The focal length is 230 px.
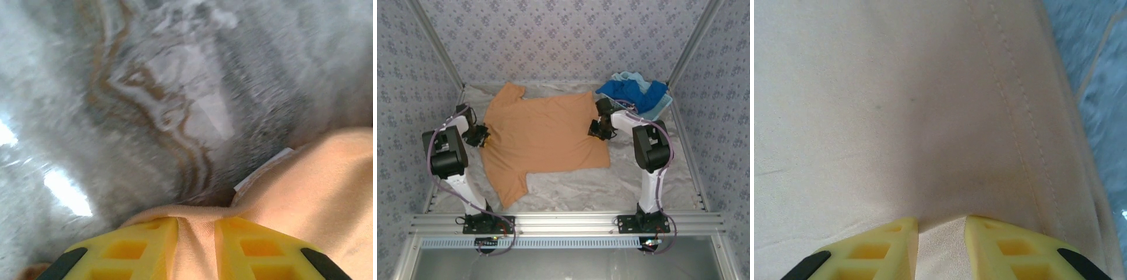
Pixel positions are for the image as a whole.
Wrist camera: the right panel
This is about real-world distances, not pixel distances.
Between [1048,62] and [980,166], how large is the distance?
38 mm

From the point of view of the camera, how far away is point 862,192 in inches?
4.11

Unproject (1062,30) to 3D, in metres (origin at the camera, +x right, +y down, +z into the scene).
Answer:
(0.034, -0.031, 0.063)

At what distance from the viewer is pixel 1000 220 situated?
8.3 centimetres

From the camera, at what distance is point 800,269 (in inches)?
2.23

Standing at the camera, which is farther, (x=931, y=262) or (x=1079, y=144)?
(x=931, y=262)

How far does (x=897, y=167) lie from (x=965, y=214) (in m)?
0.03

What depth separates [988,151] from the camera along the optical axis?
0.08 m

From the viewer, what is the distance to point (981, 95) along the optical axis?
73 millimetres

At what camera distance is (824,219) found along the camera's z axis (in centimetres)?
12.0

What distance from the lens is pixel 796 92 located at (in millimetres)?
100

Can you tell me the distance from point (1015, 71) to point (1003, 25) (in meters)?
0.01

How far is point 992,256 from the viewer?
0.06 m

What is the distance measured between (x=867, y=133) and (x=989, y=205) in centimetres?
5.6

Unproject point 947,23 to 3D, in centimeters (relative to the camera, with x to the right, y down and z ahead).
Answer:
(0.2, -3.6, 7.0)

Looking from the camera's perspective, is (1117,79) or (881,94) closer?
(1117,79)

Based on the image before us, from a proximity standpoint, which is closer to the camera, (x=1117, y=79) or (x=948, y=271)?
(x=1117, y=79)
